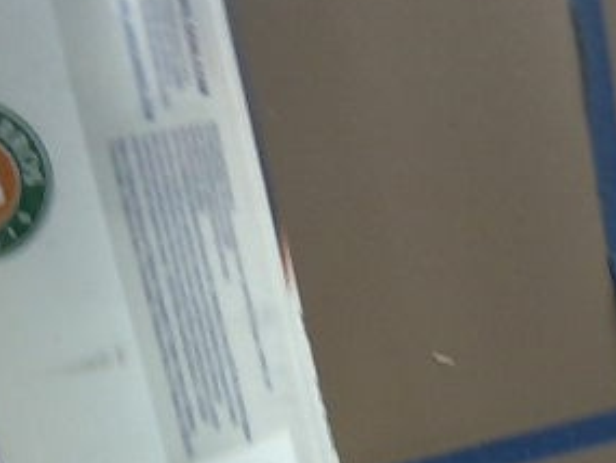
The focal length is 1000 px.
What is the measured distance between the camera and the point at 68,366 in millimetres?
192

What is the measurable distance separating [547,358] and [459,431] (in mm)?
34

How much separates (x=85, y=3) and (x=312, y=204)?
103 mm

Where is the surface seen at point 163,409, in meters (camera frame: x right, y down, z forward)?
(-0.028, 0.035, 0.193)

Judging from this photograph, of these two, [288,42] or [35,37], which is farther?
[288,42]

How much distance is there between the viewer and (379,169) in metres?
0.280

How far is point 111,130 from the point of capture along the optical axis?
0.190 meters

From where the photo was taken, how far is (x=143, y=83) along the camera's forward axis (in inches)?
7.58

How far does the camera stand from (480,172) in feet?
0.937

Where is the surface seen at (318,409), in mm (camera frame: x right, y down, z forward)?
(2, 39, 219)

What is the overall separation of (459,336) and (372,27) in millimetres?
89

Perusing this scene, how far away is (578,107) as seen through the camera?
29.1 cm

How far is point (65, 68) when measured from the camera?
0.616ft

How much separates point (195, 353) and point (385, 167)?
104 millimetres

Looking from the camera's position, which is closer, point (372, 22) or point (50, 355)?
point (50, 355)

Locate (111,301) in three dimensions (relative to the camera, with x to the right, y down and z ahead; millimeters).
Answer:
(-37, 13, 190)

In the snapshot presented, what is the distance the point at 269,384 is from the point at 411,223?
9.2 centimetres

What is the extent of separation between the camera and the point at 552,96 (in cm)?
29.0

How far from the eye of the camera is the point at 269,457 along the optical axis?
0.202 meters

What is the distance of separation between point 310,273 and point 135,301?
0.299ft

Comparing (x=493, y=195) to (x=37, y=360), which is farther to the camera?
(x=493, y=195)
